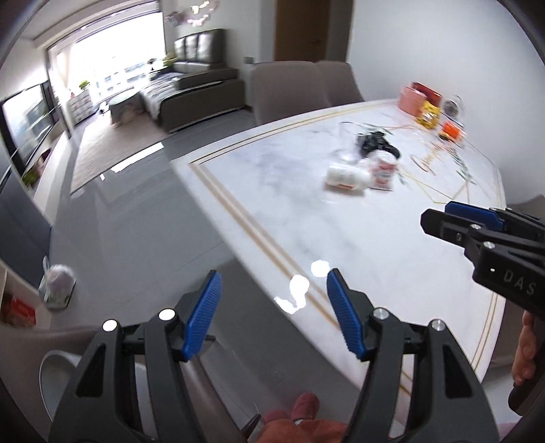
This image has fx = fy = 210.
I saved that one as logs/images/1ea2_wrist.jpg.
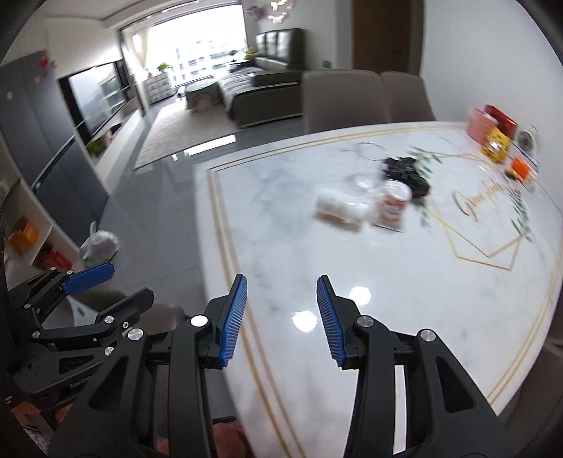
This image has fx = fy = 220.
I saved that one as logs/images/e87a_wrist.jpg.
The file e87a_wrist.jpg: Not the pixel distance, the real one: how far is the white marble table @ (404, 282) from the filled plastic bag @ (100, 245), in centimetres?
171.9 centimeters

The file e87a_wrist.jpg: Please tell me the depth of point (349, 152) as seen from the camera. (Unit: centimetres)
51.3 centimeters

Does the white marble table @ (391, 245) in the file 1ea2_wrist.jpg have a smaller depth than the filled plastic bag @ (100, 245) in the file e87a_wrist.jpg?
yes

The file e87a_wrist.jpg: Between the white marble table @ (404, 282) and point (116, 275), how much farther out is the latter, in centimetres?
87.1 centimeters

